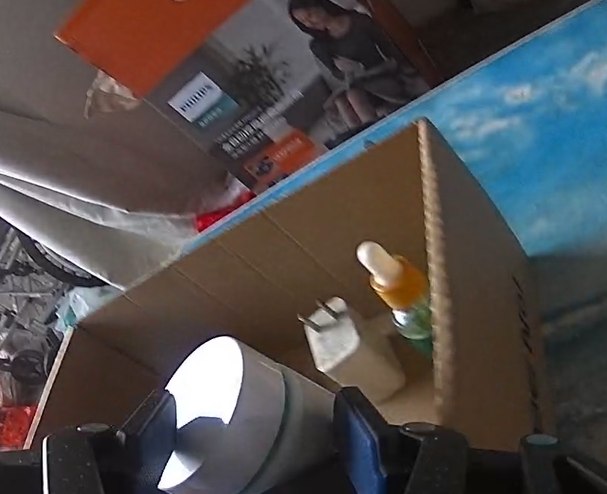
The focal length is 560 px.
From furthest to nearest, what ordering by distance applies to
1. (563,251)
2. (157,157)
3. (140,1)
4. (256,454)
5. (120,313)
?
1. (157,157)
2. (140,1)
3. (120,313)
4. (563,251)
5. (256,454)

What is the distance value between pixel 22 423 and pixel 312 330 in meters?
1.898

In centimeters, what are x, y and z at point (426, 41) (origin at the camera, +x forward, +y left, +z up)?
(148.6, -35.5, 58.0)

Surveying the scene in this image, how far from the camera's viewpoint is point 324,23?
937 mm

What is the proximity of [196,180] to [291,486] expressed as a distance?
1449 millimetres

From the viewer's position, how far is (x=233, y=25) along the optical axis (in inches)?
36.83

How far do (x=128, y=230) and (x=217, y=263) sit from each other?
117.9cm

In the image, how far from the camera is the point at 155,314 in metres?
0.382

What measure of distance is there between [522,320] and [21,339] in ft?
6.443

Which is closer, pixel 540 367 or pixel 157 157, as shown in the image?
pixel 540 367

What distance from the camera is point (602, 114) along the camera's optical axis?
320mm

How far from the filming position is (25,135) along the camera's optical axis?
122.6 cm

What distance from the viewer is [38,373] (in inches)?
75.07

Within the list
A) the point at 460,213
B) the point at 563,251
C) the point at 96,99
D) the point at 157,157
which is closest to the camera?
the point at 460,213

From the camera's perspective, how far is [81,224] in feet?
4.677

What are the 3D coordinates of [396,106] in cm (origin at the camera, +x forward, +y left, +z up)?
(105.7, -18.3, 27.2)

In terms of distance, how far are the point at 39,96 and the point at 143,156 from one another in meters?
0.323

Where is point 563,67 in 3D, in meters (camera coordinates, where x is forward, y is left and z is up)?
(0.368, -0.194, 0.133)

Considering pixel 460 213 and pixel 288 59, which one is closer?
pixel 460 213

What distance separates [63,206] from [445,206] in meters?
1.324

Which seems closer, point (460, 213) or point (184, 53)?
point (460, 213)

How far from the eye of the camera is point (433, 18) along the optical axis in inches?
60.50

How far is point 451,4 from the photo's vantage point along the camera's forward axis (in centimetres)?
149.1
